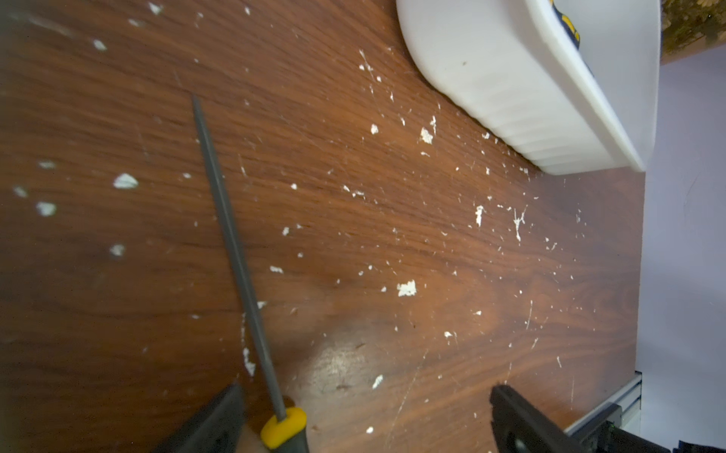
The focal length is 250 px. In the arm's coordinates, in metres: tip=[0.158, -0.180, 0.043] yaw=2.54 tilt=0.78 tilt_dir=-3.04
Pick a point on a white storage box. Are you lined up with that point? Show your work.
White storage box: at (495, 52)
Where the gripper would land if it went straight down: (328, 363)
Error right in the picture ≈ 0.060 m
Error up in the picture ≈ 0.131 m
Picture right, in the arm's axes = (cos(yaw), sin(yaw)) = (cos(2.54), sin(2.54)) = (-0.824, 0.566)
Picture up, in the arm's axes = (-sin(yaw), cos(yaw)) = (-0.566, -0.824)
Move = error right × picture right + error up × picture up = 0.060 × (-0.824, 0.566) + 0.131 × (-0.566, -0.824) = (-0.124, -0.074) m
Target = tip + move = (0.158, -0.180) + (-0.124, -0.074) = (0.034, -0.254) m
Length of the move = √((-0.124)² + (-0.074)²) = 0.144 m
Lined up (within 0.02 m)? 0.144 ≥ 0.02, so no
